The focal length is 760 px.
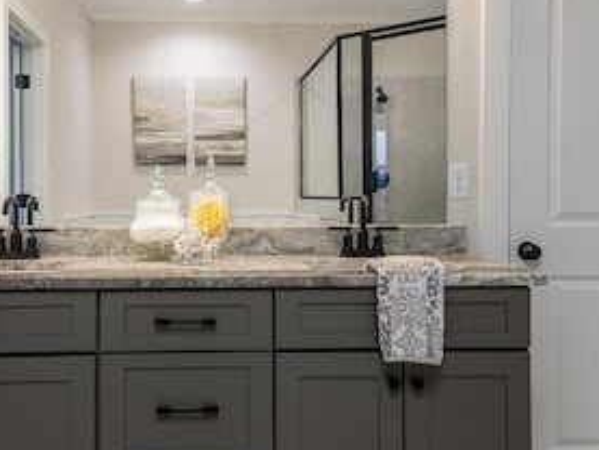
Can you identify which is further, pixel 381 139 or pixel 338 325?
pixel 381 139

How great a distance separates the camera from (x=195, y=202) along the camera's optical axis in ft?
8.02

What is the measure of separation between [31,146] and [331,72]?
3.42ft

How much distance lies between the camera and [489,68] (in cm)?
258

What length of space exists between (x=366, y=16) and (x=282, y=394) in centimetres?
131

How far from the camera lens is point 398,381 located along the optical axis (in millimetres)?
1989

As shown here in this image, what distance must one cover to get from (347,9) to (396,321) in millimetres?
1147

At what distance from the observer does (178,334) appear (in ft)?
6.37

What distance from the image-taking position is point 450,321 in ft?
6.57

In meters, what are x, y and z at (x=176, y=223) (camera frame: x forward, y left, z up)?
(2.36, 0.39, 0.00)

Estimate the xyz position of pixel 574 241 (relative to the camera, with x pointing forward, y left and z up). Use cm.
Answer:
(266, -92, -5)

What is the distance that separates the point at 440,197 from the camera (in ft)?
8.53

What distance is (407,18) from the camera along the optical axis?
257 centimetres

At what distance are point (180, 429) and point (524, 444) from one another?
0.88 meters

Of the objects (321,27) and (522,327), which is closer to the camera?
(522,327)

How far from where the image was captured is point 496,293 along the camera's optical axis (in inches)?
79.4

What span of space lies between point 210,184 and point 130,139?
31cm

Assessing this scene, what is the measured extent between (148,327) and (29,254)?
2.31ft

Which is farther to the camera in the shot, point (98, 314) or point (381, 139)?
point (381, 139)

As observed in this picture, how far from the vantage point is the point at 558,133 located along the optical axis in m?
2.64

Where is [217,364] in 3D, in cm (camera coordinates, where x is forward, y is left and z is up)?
(195, 22, -36)
